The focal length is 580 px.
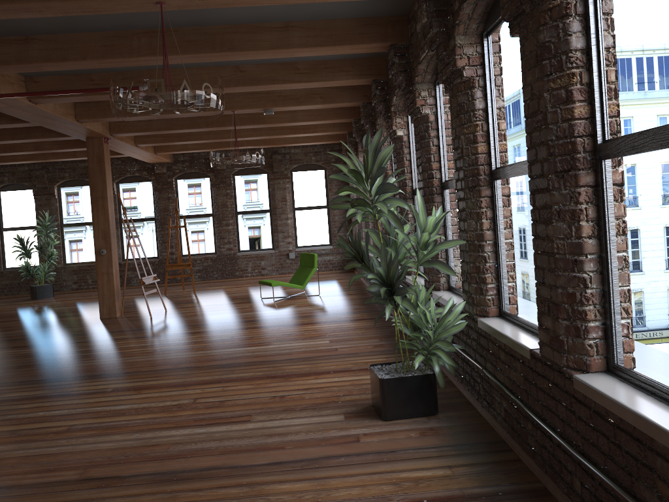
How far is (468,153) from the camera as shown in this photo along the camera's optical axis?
4.17 m

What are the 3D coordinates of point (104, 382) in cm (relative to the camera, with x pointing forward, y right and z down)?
(575, -229, 157)

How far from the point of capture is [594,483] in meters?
2.53

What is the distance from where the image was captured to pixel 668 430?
1.97 metres

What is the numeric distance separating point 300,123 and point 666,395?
8434 millimetres

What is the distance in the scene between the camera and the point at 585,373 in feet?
8.80

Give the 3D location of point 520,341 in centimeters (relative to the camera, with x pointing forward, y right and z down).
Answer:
(336, 108, 68)

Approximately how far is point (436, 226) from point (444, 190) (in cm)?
160

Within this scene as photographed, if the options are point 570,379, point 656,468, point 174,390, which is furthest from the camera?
point 174,390

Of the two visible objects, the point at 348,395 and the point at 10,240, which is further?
the point at 10,240

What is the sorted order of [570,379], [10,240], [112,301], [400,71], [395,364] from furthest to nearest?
[10,240]
[112,301]
[400,71]
[395,364]
[570,379]

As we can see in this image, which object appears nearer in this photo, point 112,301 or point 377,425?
point 377,425

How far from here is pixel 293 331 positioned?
7.60 metres

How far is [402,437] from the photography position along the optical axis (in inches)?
150

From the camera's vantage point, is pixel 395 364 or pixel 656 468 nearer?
pixel 656 468

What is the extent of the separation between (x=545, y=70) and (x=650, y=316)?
3.96 ft

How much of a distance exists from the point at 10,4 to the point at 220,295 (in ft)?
27.5

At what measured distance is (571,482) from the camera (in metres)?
2.77

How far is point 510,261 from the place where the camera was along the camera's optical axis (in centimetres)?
388

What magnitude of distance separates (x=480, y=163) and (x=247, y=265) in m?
11.3

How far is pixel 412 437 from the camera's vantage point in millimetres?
3804

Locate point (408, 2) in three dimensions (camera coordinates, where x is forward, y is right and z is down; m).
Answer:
(5.31, 0.68, -2.03)

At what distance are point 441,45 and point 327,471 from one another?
3.01 meters
